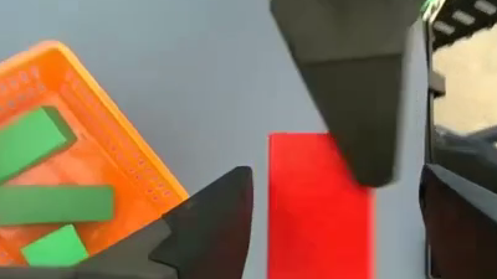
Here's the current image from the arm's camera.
| the orange tray located at (87,92) distance along gripper axis | 160 mm. |
| the orange tray located at (87,92) sideways correction | 153 mm left. |
